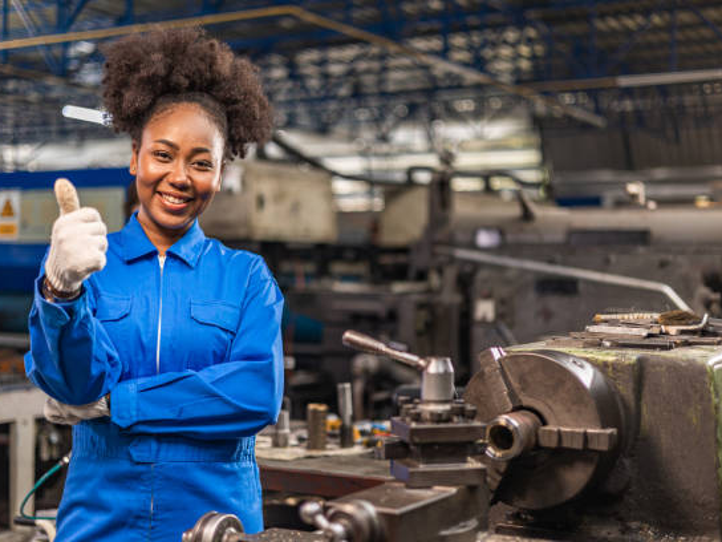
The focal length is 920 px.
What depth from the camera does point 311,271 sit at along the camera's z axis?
7611mm

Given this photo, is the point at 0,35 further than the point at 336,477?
Yes

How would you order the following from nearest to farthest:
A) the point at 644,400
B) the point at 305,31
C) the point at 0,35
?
the point at 644,400, the point at 0,35, the point at 305,31

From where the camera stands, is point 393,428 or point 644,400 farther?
point 644,400

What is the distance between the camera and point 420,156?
15.8 meters

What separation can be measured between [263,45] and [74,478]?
9.42m

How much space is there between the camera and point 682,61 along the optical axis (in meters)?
11.8

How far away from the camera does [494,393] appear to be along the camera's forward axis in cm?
130

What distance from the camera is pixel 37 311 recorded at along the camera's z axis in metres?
1.29

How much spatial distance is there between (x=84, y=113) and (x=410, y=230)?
5.51 m

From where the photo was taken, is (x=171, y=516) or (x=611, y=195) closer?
(x=171, y=516)

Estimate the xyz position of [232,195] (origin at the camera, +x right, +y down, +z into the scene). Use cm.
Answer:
(-85, -50, 612)

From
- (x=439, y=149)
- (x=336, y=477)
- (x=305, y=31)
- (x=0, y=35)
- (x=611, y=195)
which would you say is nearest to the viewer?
(x=336, y=477)

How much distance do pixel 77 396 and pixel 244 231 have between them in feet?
15.8

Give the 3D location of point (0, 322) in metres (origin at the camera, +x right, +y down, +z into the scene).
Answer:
(-2.15, 0.30, 5.48)

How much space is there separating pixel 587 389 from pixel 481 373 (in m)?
0.16

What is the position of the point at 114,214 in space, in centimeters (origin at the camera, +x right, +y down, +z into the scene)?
(-126, -29, 470)

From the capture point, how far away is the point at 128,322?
58.3 inches

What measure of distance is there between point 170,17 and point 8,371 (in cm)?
329

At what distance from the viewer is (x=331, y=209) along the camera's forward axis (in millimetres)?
7385

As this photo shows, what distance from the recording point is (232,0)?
22.2ft

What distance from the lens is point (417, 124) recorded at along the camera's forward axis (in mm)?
15021

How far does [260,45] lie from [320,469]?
28.2 feet
